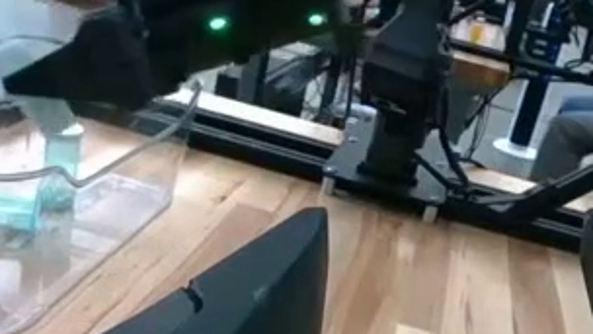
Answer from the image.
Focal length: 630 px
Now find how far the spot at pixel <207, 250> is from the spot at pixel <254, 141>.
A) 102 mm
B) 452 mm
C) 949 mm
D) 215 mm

D

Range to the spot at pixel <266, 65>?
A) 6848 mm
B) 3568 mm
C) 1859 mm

C

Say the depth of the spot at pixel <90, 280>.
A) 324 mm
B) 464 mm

B

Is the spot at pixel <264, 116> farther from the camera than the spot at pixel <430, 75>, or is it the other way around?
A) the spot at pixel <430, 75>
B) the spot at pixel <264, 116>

B

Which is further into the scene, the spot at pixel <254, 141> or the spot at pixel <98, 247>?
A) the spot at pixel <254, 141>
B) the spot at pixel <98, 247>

A

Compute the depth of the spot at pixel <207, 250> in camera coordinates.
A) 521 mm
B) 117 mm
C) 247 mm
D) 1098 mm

A

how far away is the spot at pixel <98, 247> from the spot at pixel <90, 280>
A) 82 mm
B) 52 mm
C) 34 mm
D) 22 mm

C

